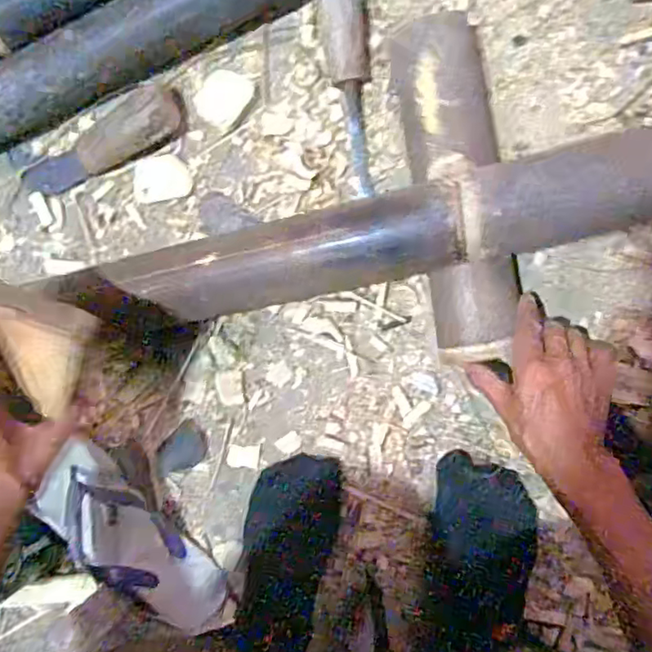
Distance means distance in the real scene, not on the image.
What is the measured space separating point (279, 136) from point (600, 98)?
303 mm

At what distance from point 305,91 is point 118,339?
30.9 cm

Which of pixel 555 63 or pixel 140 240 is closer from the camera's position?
pixel 555 63

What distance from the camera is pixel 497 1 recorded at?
56.5 cm

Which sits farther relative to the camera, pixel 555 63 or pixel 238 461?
pixel 238 461

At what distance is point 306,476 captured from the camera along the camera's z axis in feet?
2.056

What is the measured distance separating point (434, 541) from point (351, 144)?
1.337 feet

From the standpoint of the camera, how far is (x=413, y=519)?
610mm

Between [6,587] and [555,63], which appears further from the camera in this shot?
[6,587]

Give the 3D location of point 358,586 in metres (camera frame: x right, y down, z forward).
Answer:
(0.033, 0.270, 0.614)

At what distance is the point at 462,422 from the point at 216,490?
26.9cm

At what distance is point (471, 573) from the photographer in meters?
0.595

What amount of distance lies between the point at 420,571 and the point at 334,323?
0.269 meters

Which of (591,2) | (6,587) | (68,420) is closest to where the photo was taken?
(68,420)

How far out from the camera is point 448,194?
1.604 feet

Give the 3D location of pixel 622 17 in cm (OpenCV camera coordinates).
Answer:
(27.1, -28.1, 55.0)

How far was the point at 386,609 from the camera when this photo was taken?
1.989 feet

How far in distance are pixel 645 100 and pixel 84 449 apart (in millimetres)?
638

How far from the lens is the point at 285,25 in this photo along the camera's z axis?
0.593m

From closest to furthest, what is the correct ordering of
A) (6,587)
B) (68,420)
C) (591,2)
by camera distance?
(68,420)
(591,2)
(6,587)

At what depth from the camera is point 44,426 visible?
0.464 metres

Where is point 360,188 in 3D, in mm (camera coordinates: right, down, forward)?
(34, -135, 591)

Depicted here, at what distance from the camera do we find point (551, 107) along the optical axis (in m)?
0.562
